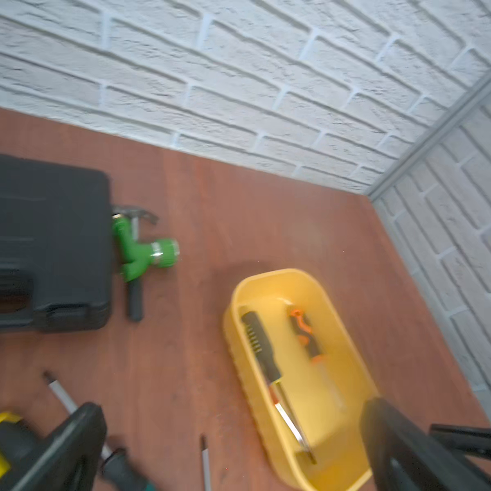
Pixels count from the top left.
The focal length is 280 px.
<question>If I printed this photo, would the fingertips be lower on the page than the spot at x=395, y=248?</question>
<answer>Yes</answer>
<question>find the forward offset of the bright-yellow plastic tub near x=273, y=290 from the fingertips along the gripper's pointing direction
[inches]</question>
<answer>11.9 in</answer>
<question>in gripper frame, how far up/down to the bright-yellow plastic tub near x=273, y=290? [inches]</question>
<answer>Down by 6.4 in</answer>
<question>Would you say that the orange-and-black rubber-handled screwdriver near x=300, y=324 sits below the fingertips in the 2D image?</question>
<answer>No</answer>
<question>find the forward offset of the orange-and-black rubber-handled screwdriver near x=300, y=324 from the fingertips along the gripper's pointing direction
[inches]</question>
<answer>10.8 in</answer>
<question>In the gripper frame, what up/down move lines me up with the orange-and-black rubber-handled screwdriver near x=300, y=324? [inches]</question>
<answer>Down by 8.0 in</answer>
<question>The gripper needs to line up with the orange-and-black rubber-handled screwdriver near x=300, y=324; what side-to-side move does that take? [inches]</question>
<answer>Right by 4.0 in</answer>
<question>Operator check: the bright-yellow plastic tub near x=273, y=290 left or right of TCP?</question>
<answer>Right</answer>
